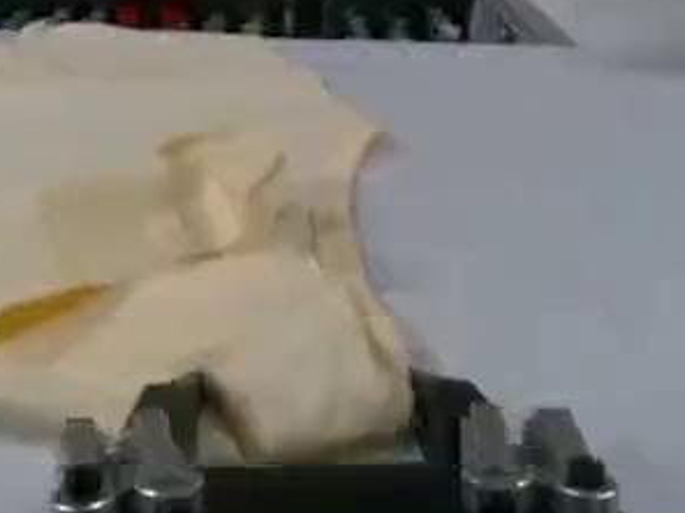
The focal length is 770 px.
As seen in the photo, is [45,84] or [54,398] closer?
[54,398]

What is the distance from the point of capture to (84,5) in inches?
56.07

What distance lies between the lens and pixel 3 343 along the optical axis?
242 mm

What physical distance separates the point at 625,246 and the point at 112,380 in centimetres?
21.5

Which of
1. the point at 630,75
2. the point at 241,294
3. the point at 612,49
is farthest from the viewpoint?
the point at 612,49

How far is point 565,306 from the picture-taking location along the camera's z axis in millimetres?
284

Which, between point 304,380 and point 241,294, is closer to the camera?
point 304,380

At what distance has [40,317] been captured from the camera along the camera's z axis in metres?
0.254

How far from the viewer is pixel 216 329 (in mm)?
246

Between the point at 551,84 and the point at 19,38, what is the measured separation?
365mm

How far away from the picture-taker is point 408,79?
492mm

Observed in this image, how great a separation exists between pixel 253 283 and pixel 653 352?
5.37 inches

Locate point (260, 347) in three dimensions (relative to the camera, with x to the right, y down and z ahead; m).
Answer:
(-0.026, 0.028, 0.236)

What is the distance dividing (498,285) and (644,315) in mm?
52

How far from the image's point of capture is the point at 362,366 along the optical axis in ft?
0.752

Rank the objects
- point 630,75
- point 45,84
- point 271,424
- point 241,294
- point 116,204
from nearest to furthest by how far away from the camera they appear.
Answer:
point 271,424 → point 241,294 → point 116,204 → point 45,84 → point 630,75

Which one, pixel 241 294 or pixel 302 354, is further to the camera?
pixel 241 294

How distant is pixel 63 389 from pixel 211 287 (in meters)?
0.065

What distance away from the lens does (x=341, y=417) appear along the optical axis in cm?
21.4

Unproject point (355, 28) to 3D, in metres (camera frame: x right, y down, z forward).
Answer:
(0.020, -0.411, 1.378)

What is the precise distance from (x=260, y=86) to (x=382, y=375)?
0.913 ft

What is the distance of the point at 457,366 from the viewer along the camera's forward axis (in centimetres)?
24.8

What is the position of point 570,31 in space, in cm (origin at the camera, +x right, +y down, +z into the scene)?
(18.4, -18.3, 63.1)
